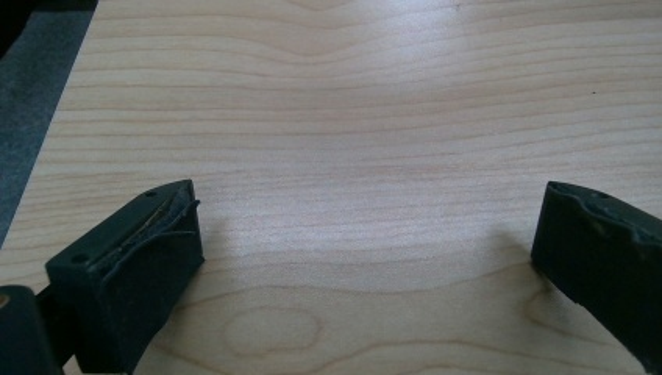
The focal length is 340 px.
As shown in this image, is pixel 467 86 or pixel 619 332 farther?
pixel 467 86

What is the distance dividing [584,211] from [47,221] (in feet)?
0.459

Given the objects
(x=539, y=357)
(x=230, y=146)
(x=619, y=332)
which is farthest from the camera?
(x=230, y=146)

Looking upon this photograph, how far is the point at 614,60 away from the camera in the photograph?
0.124 m

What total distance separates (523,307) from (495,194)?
3.3 cm

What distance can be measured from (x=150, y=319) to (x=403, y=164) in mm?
79

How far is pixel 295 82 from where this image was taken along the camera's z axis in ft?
0.399

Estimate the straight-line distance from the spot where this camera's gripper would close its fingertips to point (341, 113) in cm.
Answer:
2.8

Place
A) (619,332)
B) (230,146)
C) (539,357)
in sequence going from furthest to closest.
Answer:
(230,146), (539,357), (619,332)

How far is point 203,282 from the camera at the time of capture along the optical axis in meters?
0.093

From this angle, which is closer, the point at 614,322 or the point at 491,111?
the point at 614,322

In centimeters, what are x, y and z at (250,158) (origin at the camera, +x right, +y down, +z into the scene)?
(-2.6, -0.9, 10.9)

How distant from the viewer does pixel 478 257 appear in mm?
95

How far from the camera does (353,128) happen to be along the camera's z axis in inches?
4.46

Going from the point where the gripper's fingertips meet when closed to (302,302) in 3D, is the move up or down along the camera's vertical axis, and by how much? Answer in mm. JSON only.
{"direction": "down", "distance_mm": 29}

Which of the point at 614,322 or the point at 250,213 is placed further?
the point at 250,213

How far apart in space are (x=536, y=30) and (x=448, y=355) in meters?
0.124

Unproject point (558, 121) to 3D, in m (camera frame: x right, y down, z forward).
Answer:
(0.077, -0.023, 0.114)

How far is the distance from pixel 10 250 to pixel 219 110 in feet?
0.239

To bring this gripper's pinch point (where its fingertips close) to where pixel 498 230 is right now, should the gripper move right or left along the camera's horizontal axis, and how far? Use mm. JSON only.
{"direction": "right", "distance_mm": 39}

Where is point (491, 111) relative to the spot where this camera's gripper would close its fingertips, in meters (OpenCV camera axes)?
(0.045, -0.028, 0.004)

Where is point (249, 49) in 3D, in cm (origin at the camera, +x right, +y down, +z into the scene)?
(-3.1, -5.3, 12.8)

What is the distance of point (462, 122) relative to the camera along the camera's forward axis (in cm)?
11.4

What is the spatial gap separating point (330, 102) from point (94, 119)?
0.081 m

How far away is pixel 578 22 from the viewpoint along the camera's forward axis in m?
0.132

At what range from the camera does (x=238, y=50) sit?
0.128 m

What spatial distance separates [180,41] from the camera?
0.426ft
